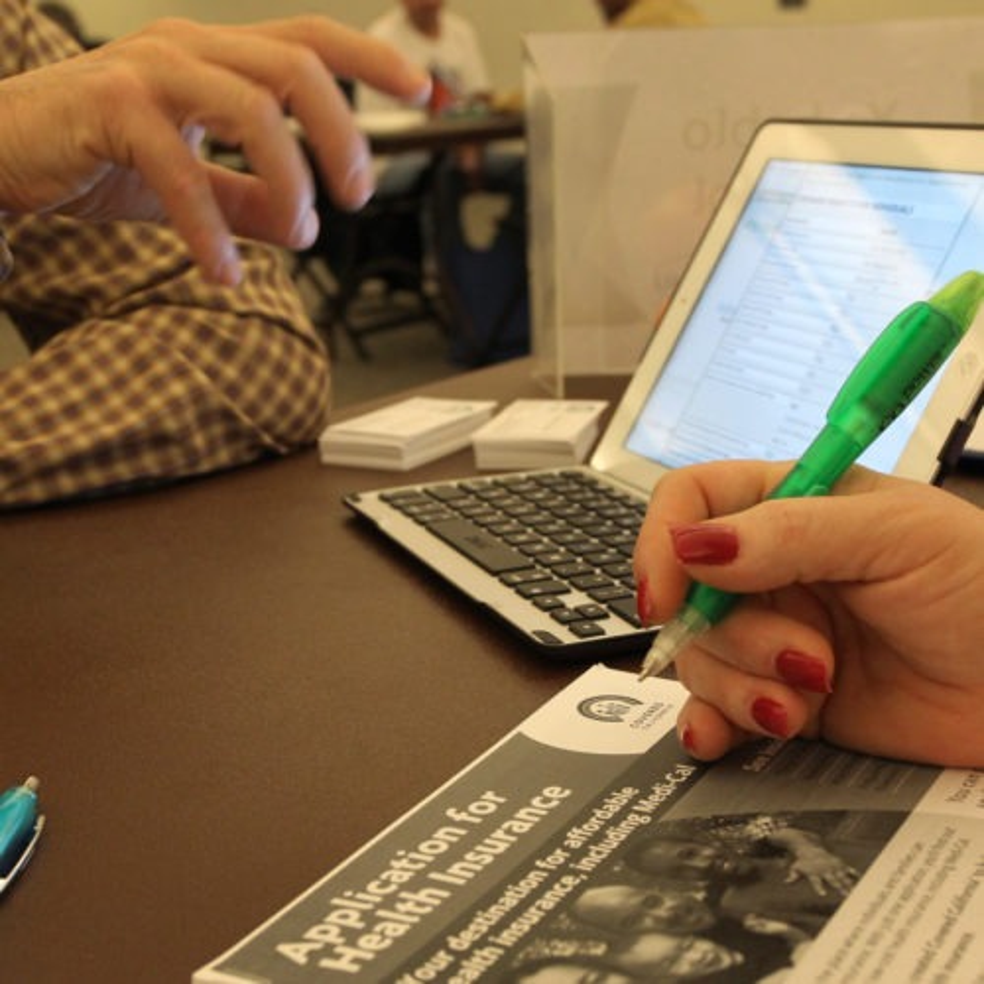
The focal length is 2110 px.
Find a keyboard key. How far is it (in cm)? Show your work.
Position in the image: (479, 546)
Edges: (431, 524), (530, 565)
Apparent size = sqrt((530 - 431)^2 + (565 - 524)^2) = 107 px
Real size: about 5.4 cm
Distance = focal length * real size / apparent size = 2110 * 5.4 / 107 = 106.5 cm
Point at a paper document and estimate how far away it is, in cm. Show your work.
Position in the image: (404, 433)
Edges: (319, 451), (494, 408)
Apparent size = sqrt((494 - 319)^2 + (451 - 408)^2) = 180 px
Real size: about 11.0 cm
Distance = focal length * real size / apparent size = 2110 * 11.0 / 180 = 128.9 cm
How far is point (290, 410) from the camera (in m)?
1.314
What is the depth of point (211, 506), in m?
1.216
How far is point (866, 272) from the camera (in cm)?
108.5
